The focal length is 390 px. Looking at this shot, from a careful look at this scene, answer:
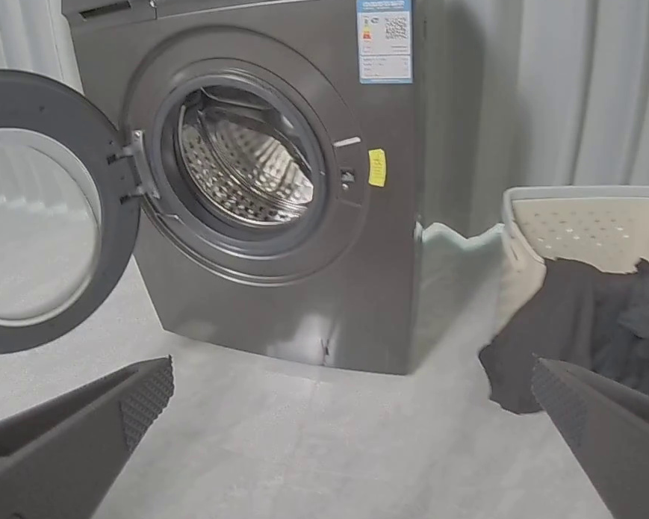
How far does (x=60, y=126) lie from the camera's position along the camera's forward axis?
0.511 meters

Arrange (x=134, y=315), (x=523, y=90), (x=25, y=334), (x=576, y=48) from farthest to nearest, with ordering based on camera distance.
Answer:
(x=134, y=315) > (x=523, y=90) > (x=576, y=48) > (x=25, y=334)

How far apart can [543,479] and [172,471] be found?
649 millimetres

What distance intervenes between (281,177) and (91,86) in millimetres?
459

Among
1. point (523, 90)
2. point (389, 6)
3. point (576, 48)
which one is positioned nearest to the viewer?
point (389, 6)

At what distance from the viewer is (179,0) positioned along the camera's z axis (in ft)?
1.476

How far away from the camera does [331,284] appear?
0.688 m

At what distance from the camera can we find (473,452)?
0.660 metres

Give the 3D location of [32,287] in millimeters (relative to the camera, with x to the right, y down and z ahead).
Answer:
(-970, 135, 1148)

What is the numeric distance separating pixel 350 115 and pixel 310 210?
0.574 ft

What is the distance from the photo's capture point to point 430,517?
582 millimetres

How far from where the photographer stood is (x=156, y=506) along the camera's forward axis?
625 millimetres

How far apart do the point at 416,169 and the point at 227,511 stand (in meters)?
0.638

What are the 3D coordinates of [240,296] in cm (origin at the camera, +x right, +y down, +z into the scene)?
(-16.4, 7.5, 77.5)

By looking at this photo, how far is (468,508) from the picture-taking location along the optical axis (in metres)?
0.582

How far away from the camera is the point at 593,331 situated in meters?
0.531

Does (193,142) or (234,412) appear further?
(234,412)

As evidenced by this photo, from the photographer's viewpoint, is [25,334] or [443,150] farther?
[443,150]

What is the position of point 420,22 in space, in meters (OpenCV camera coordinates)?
(0.117, -0.286, 0.406)

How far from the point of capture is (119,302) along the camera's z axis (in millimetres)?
1080

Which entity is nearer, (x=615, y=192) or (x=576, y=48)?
(x=615, y=192)

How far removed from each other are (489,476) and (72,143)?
34.50 inches

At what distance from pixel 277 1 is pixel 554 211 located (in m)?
0.652
